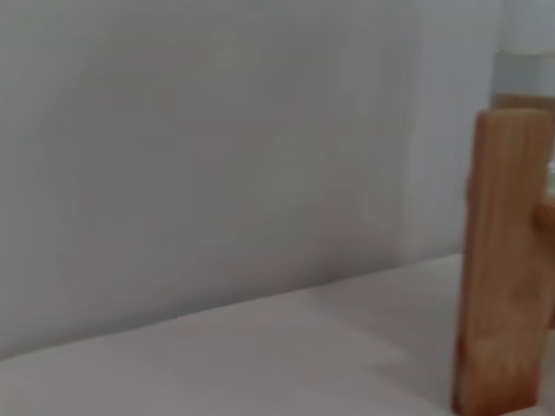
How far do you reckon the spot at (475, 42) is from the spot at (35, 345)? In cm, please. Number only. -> 38.8
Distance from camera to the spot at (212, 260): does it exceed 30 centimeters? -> Yes
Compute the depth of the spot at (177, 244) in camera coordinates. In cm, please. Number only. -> 47.5
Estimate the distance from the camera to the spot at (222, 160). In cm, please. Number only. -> 48.1
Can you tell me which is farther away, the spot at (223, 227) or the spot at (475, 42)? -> spot at (475, 42)
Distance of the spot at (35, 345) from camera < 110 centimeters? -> Yes
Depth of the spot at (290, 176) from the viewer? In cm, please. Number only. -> 51.7
